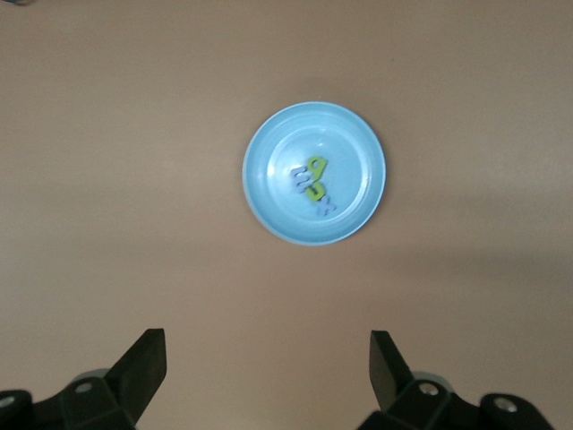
Does the blue plate at (315, 165) lie on the left-hand or right-hand side of the gripper?

right

How far should I advance the hand so its fingertips are level with the blue plate at (315, 165) in centimetres? Just the number.

34.9

Up or down from the gripper's aim in the wrist cam: how far to the blue plate at (315, 165) in centimetres? Just the number. Use signs: + is down.

-10.9

